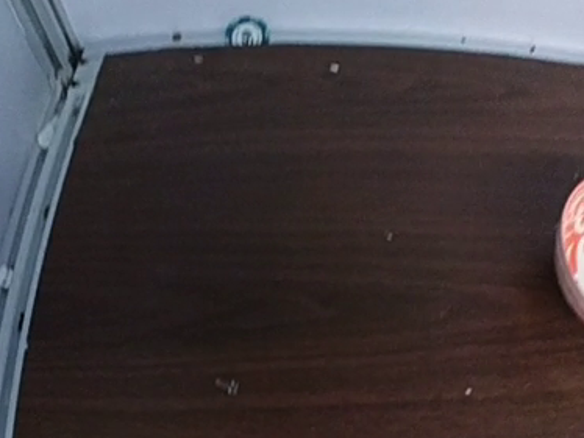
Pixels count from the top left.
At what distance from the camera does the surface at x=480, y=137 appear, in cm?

Maybe 37.3 cm.

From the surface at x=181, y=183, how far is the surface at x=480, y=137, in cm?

Around 22.0 cm, point to point.

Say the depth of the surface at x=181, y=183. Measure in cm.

About 36.2 cm from the camera.

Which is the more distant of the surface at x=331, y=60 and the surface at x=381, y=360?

The surface at x=331, y=60 is farther.

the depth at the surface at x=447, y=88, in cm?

40.1 cm, roughly.

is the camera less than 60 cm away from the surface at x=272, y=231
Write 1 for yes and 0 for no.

1

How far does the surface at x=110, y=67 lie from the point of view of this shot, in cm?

43.2 cm.

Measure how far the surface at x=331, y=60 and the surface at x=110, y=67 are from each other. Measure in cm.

Straight line: 19.1 cm.

